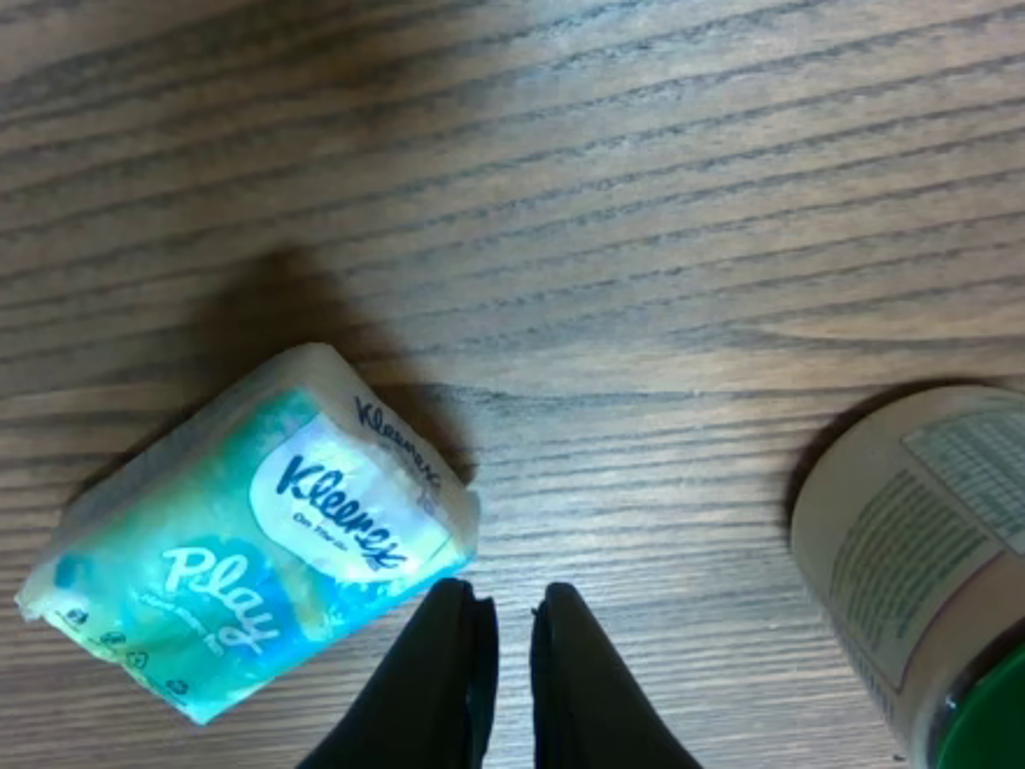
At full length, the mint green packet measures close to 8 cm.
